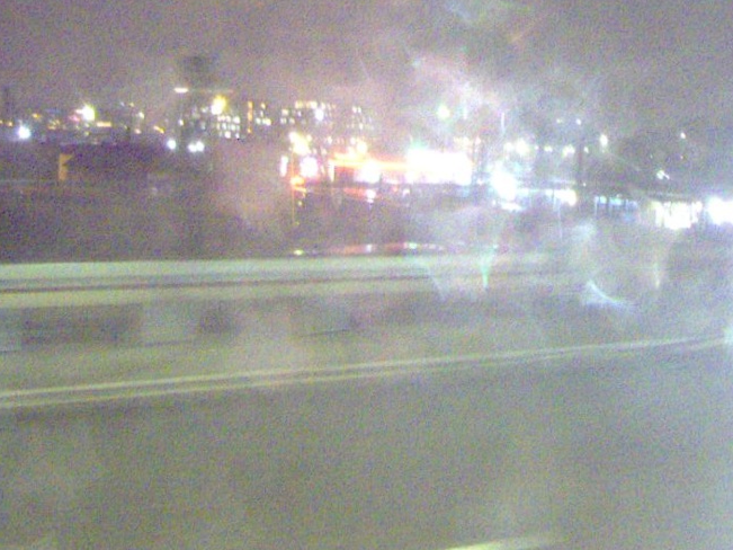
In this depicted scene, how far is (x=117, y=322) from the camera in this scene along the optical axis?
28.6ft

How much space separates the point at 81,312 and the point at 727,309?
6.02 m

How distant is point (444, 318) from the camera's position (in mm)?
9556

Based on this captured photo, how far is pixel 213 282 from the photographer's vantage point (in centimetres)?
840

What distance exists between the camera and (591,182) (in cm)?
1401

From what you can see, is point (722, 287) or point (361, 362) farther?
point (722, 287)

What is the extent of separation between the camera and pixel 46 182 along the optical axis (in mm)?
10687

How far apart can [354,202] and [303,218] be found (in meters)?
0.69

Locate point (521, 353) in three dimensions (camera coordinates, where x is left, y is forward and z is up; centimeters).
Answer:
(-123, 881, -59)

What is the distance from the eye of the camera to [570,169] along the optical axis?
539 inches

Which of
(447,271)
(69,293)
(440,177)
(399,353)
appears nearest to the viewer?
(69,293)

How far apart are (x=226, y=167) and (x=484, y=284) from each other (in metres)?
2.88

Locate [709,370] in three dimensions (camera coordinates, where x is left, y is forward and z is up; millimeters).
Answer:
(-2544, 8273, -666)

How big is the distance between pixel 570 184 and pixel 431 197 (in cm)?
207

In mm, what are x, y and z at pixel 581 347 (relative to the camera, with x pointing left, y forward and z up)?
(-1753, 9057, -556)

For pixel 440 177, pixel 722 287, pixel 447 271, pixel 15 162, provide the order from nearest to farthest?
pixel 447 271, pixel 15 162, pixel 722 287, pixel 440 177

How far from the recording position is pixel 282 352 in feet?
27.3

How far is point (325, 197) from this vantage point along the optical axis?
12155 millimetres

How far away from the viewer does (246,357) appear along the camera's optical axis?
802 cm

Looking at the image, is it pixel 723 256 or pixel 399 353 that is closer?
pixel 399 353

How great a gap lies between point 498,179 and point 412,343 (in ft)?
16.0

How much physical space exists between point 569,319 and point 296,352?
110 inches

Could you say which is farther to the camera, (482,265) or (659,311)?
(659,311)
